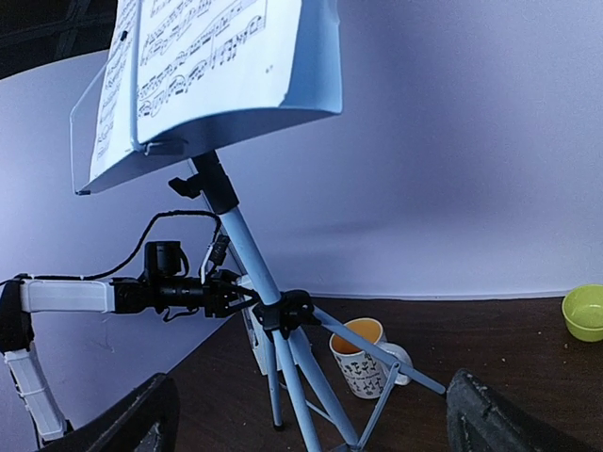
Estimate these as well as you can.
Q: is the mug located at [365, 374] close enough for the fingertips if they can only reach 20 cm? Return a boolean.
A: false
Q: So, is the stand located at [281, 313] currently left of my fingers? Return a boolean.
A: true
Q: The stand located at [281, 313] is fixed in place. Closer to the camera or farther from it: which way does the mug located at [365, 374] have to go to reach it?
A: closer
